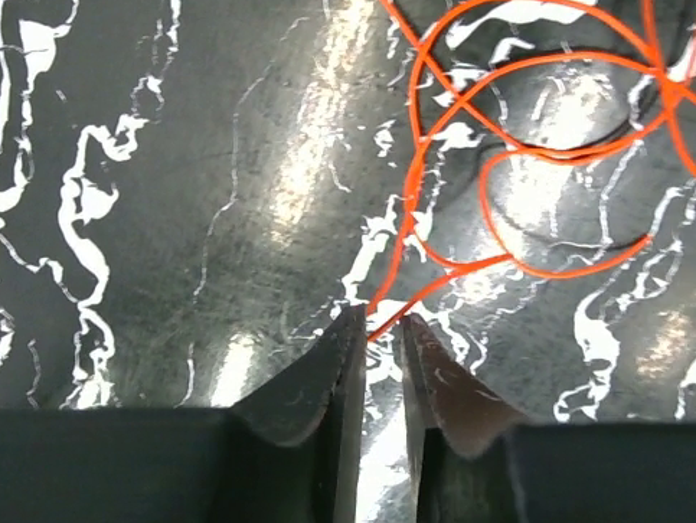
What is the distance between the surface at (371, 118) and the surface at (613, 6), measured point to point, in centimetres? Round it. Approx. 9 centimetres.
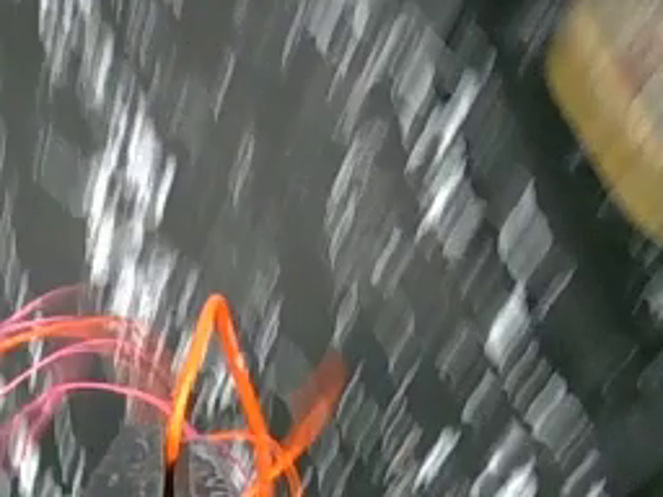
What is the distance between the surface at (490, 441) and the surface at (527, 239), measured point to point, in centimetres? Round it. Approx. 14 centimetres.
